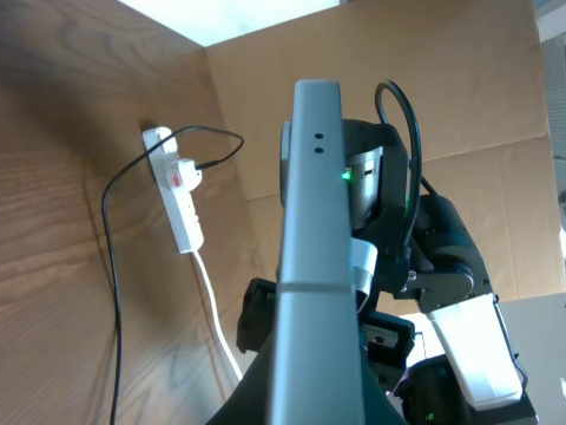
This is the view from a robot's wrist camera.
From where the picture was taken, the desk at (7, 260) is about 13.7 in away.
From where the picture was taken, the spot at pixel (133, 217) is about 21.6 in away.
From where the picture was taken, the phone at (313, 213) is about 3.4 in away.
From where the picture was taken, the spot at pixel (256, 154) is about 41.0 in away.
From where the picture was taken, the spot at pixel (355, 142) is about 9.8 in away.
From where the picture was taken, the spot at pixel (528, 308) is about 139.5 in away.
